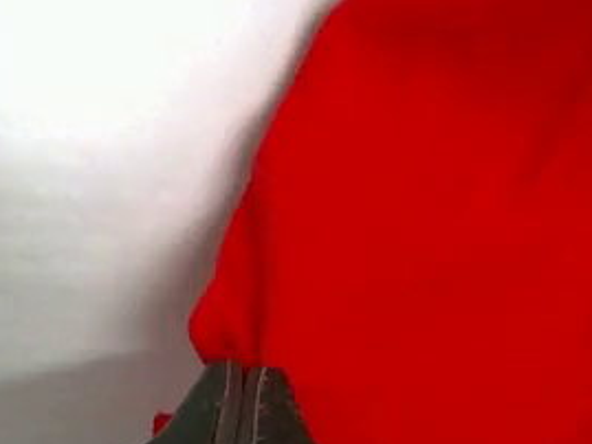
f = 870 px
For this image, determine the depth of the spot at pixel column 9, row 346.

It's roughly 16.6 centimeters from the lens.

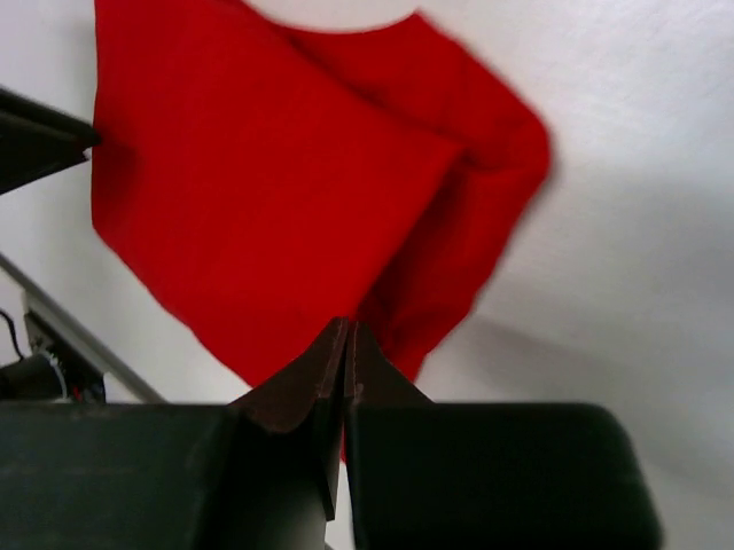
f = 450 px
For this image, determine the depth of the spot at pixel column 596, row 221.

It's roughly 16.1 centimeters from the lens.

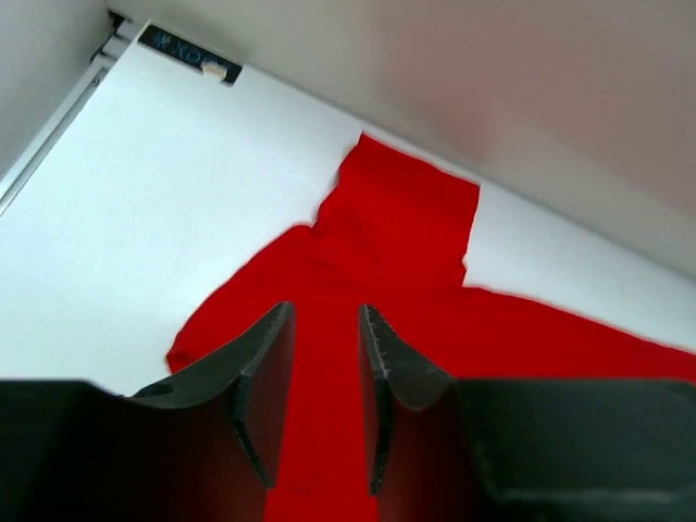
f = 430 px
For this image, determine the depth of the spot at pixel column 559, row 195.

It's roughly 51.9 centimeters from the lens.

